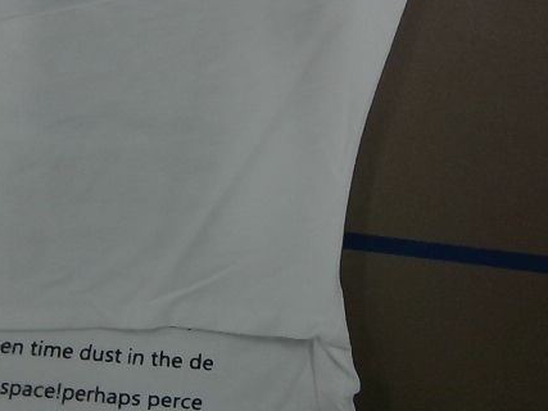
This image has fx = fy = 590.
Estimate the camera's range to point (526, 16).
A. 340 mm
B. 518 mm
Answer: A.
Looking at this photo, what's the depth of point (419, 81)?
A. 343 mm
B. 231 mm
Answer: A.
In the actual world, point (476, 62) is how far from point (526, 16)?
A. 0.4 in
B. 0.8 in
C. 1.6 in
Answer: C.
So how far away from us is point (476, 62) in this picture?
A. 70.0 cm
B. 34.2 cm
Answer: B.
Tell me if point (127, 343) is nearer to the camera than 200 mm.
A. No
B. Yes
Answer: A.
